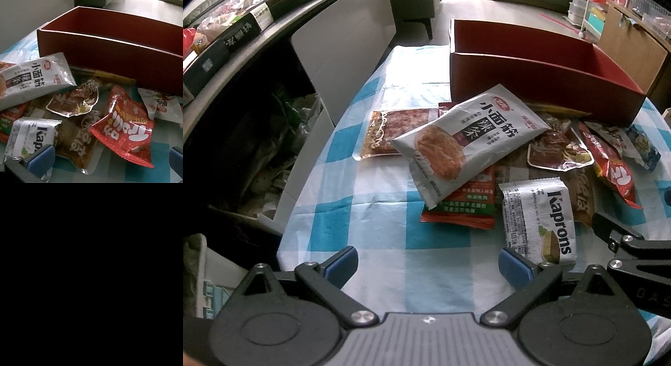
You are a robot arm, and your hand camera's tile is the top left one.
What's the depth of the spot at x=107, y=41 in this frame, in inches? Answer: About 9.7 in
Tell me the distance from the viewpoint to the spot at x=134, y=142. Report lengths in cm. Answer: About 18.2 cm
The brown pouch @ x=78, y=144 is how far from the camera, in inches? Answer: About 7.4 in
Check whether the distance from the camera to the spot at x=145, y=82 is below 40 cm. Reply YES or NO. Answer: YES
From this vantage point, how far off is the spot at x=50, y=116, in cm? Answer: About 21.0 cm
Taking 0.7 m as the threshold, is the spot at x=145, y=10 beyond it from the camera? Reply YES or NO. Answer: YES
